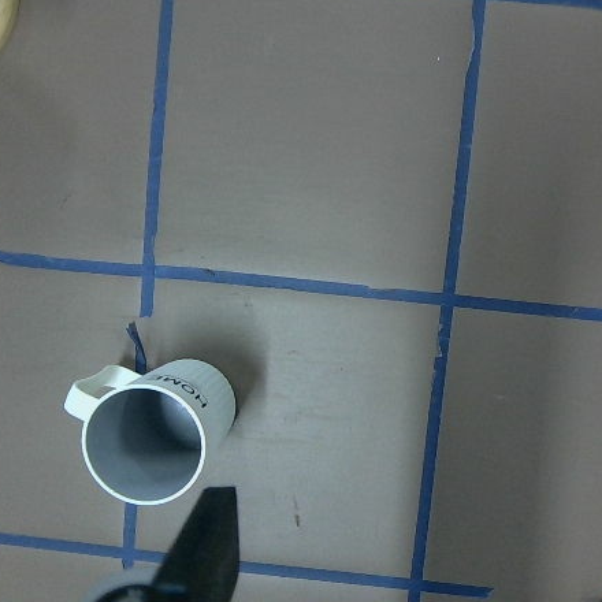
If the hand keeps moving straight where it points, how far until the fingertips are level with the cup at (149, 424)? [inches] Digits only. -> 13.3
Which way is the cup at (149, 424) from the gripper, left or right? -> left
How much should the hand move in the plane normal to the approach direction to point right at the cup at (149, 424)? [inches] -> 7.8 to the left and 4.0 down
